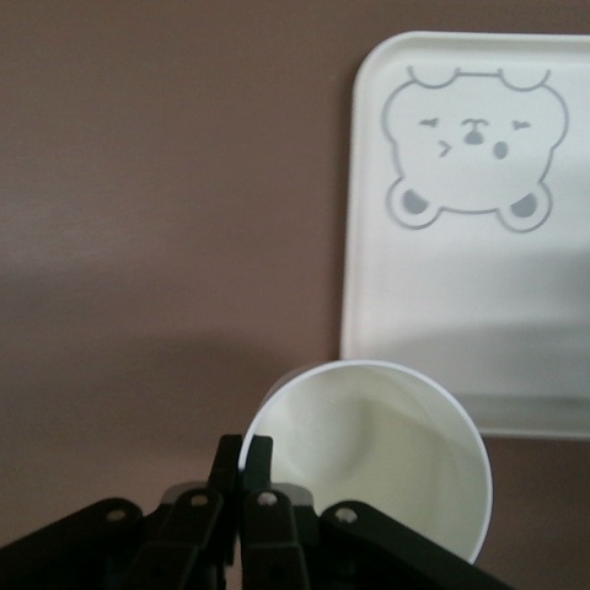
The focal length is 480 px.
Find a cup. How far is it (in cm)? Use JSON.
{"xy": [366, 430], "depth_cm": 21.0}
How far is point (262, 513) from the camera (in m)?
0.113
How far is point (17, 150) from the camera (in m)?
0.279
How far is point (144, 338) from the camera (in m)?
0.288
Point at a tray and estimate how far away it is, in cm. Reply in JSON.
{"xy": [504, 275], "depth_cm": 27.5}
